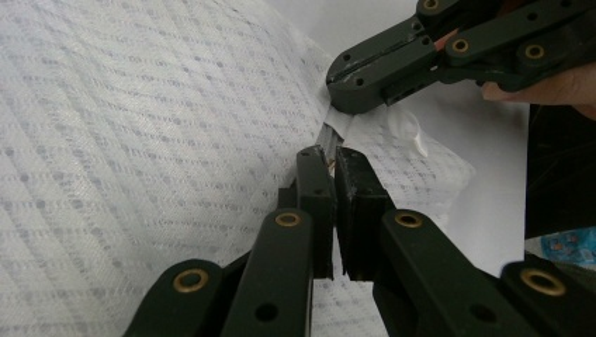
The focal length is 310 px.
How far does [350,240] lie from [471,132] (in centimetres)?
14.6

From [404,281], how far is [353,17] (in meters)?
0.145

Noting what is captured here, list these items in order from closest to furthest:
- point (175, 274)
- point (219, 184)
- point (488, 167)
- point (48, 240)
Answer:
1. point (175, 274)
2. point (48, 240)
3. point (219, 184)
4. point (488, 167)

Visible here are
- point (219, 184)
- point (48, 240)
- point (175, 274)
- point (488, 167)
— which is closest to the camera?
point (175, 274)

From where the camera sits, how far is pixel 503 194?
0.595 ft

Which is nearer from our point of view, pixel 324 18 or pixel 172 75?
pixel 172 75

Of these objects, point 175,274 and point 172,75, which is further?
point 172,75

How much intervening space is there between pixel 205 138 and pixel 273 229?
0.167 ft

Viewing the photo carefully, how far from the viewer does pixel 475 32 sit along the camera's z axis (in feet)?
0.346

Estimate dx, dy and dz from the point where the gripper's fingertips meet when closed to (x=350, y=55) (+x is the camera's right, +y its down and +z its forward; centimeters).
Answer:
(1.1, -4.6, 0.7)

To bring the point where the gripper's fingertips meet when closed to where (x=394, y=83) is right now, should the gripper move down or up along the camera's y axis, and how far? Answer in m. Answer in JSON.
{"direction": "up", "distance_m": 0.035}

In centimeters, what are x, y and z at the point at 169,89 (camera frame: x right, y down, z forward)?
(-4.4, -2.7, 10.3)

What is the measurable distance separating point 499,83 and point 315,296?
105mm

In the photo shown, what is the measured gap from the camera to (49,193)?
0.079 meters

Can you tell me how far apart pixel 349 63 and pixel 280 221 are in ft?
0.244

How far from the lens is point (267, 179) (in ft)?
0.361

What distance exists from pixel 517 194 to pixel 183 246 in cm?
19.8

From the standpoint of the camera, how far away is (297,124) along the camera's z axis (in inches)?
4.81

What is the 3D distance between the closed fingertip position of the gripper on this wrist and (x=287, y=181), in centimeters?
1.4

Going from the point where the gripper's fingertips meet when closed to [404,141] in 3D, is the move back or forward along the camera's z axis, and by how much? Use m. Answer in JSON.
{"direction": "forward", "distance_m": 0.030}

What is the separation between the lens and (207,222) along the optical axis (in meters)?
0.096

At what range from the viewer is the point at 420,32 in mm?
113

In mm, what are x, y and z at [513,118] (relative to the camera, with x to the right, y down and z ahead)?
(152, -35, 213)

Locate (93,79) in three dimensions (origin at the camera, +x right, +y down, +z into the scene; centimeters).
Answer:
(-6.2, -2.7, 9.2)

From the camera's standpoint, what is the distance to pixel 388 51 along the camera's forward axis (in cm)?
11.5

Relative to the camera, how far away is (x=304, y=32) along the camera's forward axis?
14.2 centimetres

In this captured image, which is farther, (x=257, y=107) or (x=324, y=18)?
(x=324, y=18)
